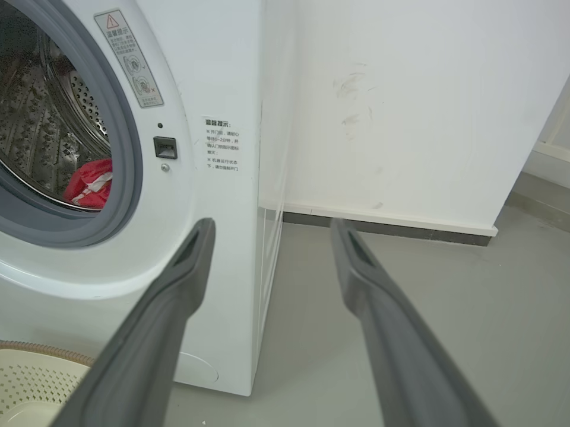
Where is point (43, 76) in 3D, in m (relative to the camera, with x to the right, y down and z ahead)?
(-0.544, -0.311, 0.612)

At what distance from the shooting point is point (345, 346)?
654mm

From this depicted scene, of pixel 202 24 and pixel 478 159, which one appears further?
pixel 478 159

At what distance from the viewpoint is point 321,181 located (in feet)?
3.05

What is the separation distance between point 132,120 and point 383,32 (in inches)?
25.64

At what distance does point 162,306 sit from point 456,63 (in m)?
0.86

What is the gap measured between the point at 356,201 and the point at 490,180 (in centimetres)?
37.1

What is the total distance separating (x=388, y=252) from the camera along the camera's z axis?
3.037 feet

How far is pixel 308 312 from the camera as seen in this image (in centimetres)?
72.5

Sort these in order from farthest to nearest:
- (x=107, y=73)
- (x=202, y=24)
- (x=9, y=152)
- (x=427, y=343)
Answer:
(x=9, y=152), (x=107, y=73), (x=202, y=24), (x=427, y=343)

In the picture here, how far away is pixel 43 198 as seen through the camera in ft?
1.50

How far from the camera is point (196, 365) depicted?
0.49m

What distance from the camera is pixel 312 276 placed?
82.8 centimetres

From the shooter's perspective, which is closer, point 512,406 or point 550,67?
point 512,406

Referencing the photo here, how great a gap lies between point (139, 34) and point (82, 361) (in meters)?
0.46

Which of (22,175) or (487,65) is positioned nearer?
(22,175)

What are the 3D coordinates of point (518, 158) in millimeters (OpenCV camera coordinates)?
(624, -148, 803)

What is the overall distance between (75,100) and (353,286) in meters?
0.86

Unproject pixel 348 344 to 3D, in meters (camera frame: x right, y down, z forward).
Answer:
(0.139, 0.290, 0.657)

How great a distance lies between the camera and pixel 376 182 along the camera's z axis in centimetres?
90.5

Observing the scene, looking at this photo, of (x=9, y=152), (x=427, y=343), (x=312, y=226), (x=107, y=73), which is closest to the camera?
(x=427, y=343)

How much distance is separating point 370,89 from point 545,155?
3.335 feet

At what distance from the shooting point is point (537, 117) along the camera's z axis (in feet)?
2.42
